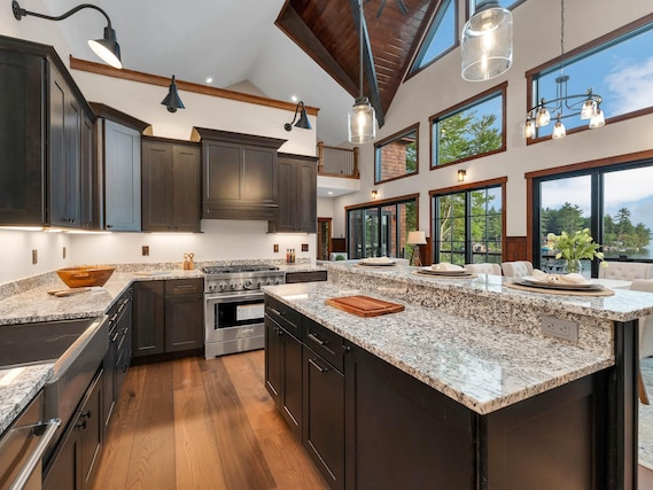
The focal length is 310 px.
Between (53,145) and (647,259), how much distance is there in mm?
6231

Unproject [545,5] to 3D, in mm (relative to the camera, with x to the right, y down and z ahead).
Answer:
(3376, -3708, 4904)

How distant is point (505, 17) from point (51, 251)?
3806 millimetres

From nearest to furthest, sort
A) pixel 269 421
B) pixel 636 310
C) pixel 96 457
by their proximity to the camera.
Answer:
pixel 636 310, pixel 96 457, pixel 269 421

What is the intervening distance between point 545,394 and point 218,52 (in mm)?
7257

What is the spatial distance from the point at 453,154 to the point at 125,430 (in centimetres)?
677

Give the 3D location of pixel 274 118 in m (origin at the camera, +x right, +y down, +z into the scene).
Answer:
(-0.78, -1.89, 4.57)

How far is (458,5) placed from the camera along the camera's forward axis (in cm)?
620

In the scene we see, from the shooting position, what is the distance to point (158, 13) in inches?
167

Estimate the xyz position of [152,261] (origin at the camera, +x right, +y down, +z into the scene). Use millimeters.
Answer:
(-2196, 203, 3771)

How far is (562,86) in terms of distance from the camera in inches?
189

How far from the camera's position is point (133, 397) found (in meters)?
2.57

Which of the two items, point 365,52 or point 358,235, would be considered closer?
point 365,52

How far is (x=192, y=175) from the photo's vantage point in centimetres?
373

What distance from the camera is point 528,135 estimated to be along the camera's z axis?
4.33 meters

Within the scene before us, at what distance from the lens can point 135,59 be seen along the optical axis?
528 centimetres

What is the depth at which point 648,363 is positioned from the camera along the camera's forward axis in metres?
3.32

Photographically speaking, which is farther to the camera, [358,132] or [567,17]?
[567,17]

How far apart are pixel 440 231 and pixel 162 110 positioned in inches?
222

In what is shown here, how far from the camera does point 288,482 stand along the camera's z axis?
1.72 metres

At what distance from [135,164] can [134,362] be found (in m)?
2.15

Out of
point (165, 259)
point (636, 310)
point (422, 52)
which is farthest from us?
point (422, 52)

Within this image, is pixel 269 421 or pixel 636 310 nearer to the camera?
pixel 636 310
